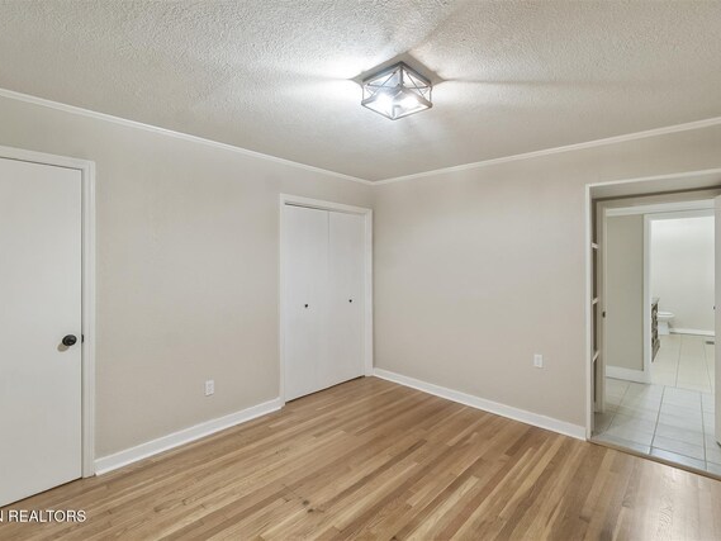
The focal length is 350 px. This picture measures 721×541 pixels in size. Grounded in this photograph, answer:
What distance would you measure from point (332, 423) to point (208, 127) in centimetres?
271

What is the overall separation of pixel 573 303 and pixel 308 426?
258 cm

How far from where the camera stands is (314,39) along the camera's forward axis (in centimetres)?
159

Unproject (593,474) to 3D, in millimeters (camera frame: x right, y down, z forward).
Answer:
(1642, 1433, 2356)

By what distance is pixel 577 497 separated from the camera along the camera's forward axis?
6.98 feet

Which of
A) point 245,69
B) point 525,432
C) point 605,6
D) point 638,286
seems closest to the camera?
point 605,6

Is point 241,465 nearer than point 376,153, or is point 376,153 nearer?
point 241,465

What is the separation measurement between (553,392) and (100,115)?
13.6ft

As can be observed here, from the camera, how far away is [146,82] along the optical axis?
80.2 inches

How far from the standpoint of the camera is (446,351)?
12.5ft

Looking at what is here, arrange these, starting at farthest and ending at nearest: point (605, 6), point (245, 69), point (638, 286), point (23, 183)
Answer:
point (638, 286), point (23, 183), point (245, 69), point (605, 6)

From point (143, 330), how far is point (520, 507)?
285 centimetres

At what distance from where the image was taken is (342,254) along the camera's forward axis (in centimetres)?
425

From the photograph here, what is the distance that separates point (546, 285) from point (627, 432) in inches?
56.3

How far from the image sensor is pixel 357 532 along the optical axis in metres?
1.90

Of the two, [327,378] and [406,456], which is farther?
[327,378]

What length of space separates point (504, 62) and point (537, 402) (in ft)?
9.22

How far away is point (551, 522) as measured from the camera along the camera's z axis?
1928 millimetres

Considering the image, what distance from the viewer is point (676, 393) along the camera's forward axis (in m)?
3.73

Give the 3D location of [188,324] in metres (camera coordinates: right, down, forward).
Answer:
(-1.41, 0.45, 2.91)

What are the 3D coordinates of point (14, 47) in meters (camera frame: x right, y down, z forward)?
(-1.64, -1.06, 1.72)

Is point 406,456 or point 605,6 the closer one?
point 605,6

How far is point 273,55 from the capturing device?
1716 mm
